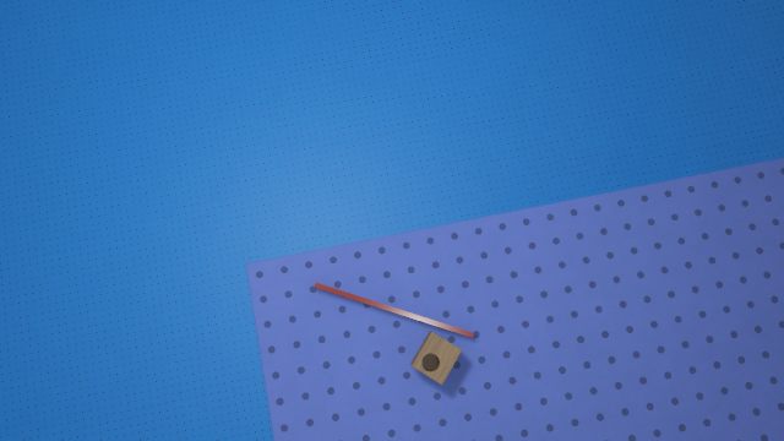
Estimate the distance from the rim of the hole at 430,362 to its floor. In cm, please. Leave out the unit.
4.6
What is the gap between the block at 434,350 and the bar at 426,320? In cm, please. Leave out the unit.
1.0
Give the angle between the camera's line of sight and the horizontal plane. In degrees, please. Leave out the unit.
80
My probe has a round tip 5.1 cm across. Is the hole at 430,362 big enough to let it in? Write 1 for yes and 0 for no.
0
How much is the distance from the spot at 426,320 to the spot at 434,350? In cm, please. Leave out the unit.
6.1
